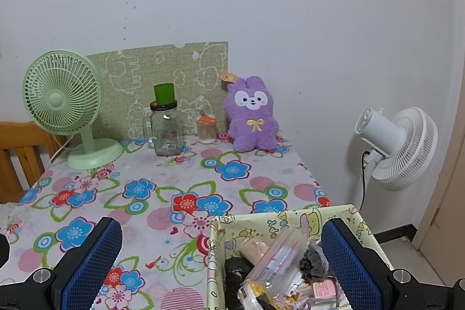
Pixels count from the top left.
> Which of the white floor fan near column 399, row 146 or the grey scrunchie could a straight wire from the camera reach using the shorter length?
(1) the white floor fan
(2) the grey scrunchie
(2) the grey scrunchie
> Wiping the photo from its right edge toward its left edge, which gets reached sooner, the purple plush rabbit or the green desk fan near column 65, row 103?
(1) the green desk fan
(2) the purple plush rabbit
(2) the purple plush rabbit
> If two balls were rolled at equal speed straight from the camera, one to the white floor fan near column 399, row 146 and one to the grey scrunchie, which object would be hit later, the white floor fan near column 399, row 146 or the grey scrunchie?
(1) the white floor fan
(2) the grey scrunchie
(1) the white floor fan
> Which one, the purple plush rabbit or the white floor fan near column 399, row 146, is not the leftmost of the two?
(1) the purple plush rabbit
(2) the white floor fan
(2) the white floor fan
> Which way would a fan aimed from the white floor fan near column 399, row 146 at the grey scrunchie push the air, left or right as seen by the camera?
(1) right
(2) left
(2) left
> Which one, the green desk fan near column 65, row 103 or the grey scrunchie, is not the rightmost of the two?
(1) the green desk fan
(2) the grey scrunchie
(1) the green desk fan
